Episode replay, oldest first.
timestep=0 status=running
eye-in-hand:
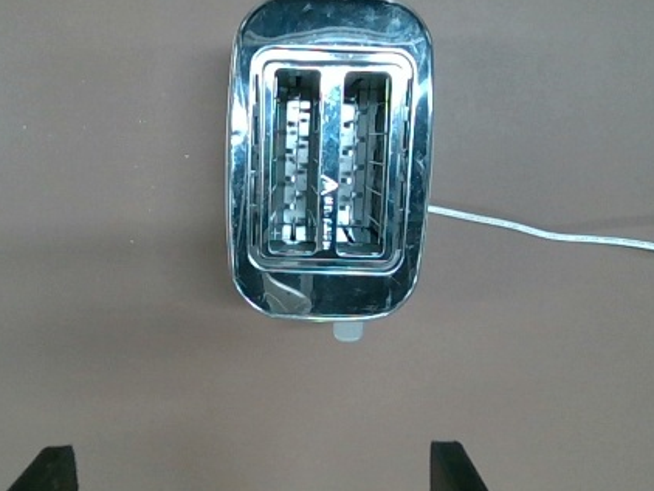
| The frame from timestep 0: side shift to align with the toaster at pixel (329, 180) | right: 0.041 m |
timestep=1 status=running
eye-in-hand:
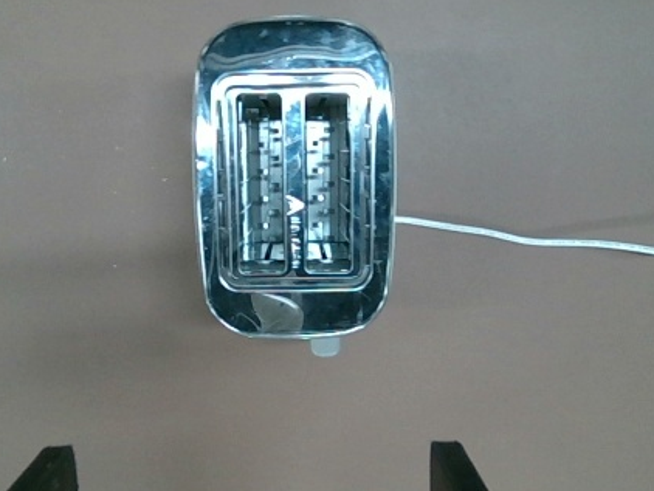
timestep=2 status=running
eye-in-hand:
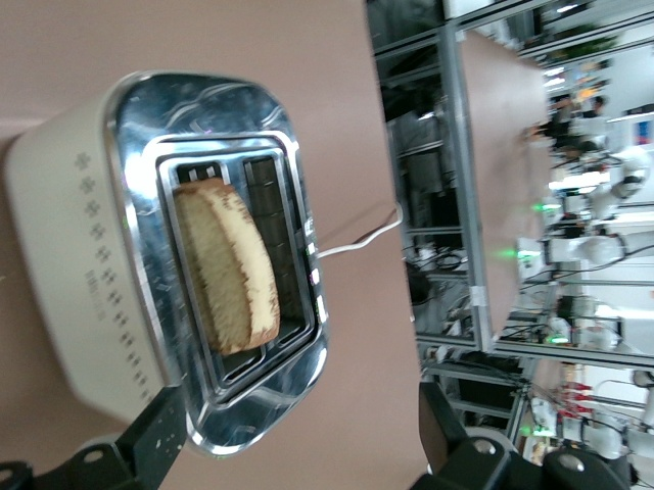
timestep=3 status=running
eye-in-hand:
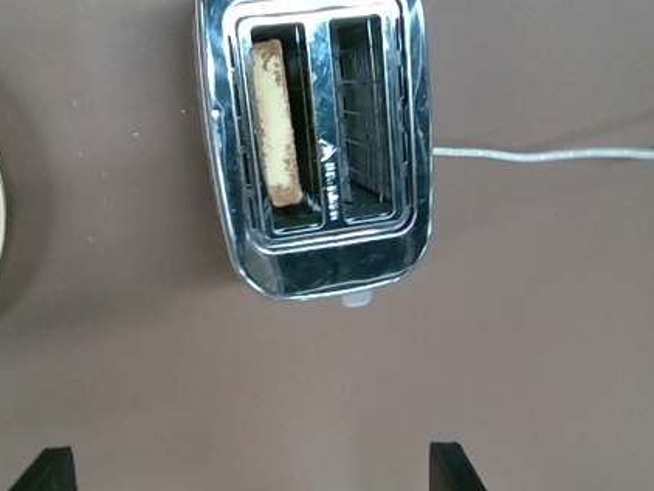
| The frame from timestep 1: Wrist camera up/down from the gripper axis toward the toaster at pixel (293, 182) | up |
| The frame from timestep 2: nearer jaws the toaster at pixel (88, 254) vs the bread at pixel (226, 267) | the bread |
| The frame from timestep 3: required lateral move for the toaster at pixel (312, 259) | right |
